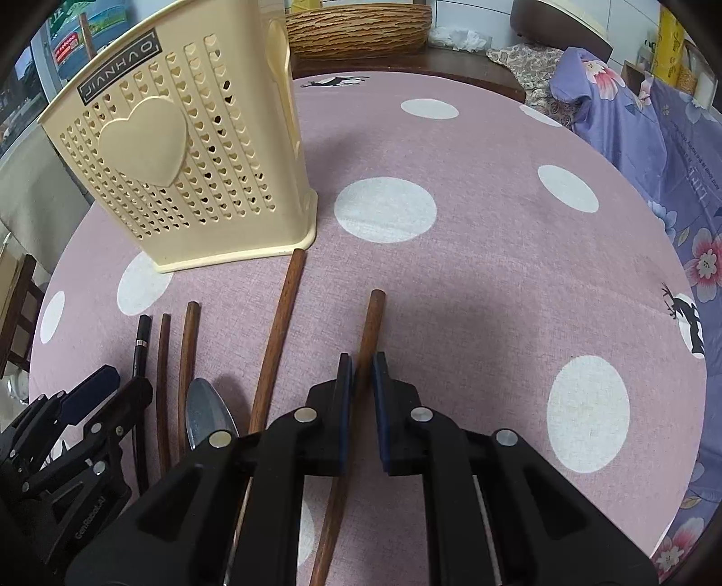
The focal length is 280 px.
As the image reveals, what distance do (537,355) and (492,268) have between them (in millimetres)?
58

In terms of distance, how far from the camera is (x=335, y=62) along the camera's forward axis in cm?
44.0

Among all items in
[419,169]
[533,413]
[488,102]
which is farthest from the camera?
[488,102]

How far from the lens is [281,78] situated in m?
0.097

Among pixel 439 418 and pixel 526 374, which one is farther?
pixel 526 374

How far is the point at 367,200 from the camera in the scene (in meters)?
0.188

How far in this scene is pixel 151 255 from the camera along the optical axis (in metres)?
0.155

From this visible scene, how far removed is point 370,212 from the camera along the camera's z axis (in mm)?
181

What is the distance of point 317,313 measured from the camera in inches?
5.72

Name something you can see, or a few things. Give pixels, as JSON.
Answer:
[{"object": "floral purple cloth", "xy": [654, 116]}, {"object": "woven basket", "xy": [356, 24]}]

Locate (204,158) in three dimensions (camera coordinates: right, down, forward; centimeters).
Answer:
(-7.2, -6.1, 10.2)

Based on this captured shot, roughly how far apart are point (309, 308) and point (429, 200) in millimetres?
112

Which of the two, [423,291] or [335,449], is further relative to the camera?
[423,291]

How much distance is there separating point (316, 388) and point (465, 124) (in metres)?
0.300

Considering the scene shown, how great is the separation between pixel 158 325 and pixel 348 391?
141 mm

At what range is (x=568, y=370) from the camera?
0.116 m

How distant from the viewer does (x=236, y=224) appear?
5.63 inches

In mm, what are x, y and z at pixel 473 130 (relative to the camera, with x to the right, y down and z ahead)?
(120, -174, 244)
